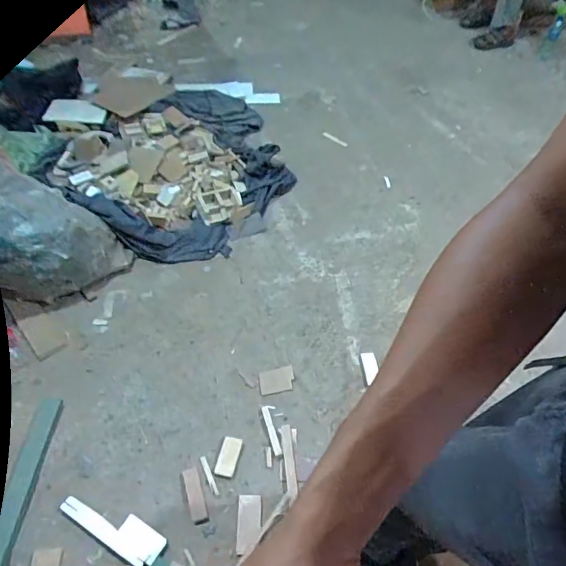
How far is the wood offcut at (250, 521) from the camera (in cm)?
114.8
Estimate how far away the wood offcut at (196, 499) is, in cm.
117.4
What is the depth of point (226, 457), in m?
1.23
